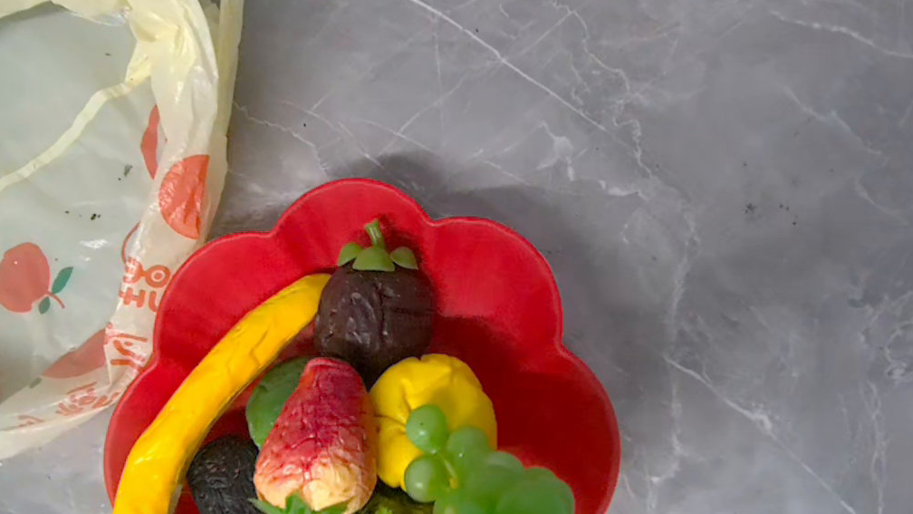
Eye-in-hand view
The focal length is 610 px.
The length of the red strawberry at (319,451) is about 6.3 cm.
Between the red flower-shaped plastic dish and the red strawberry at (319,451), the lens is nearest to the red strawberry.
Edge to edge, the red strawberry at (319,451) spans 4.2 cm.
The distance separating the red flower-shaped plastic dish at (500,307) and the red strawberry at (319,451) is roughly 12.3 cm.
